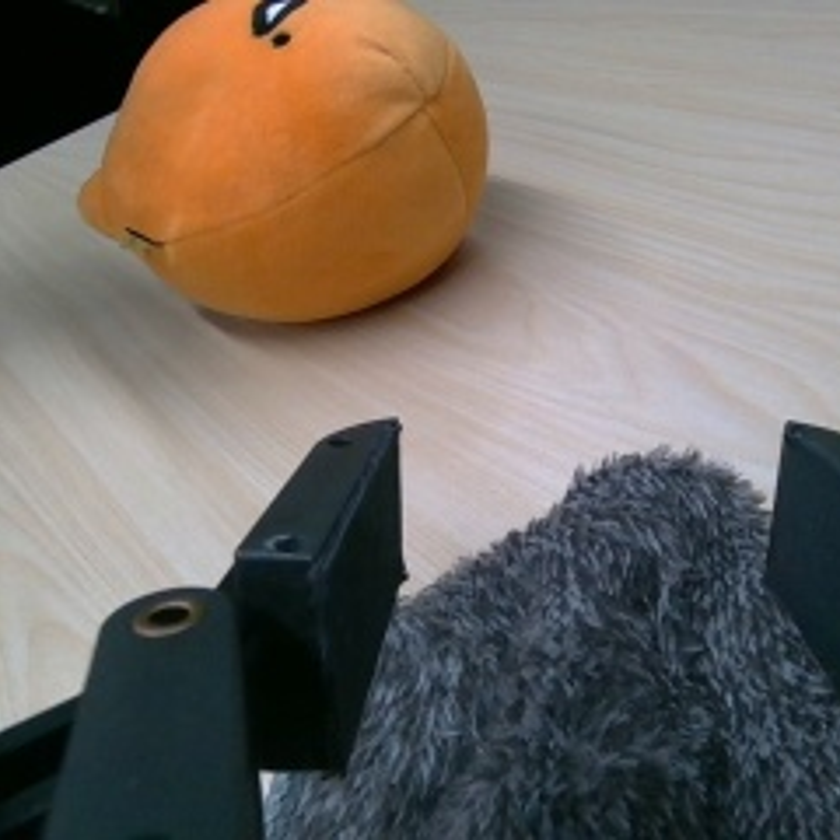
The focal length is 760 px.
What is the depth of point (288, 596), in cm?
6.9
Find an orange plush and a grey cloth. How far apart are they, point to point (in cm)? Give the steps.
Orange plush: at (285, 183), depth ≈ 23.1 cm
Grey cloth: at (603, 705), depth ≈ 11.9 cm
Offset across the image ≈ 14.4 cm
Depth offset = 23.1 − 11.9 = 11.2 cm
Total distance = √(offset across the image² + depth offset²) = √(14.4² + 11.2²) = 18.2 cm
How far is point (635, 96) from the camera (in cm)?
37.7
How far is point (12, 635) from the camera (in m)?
0.213
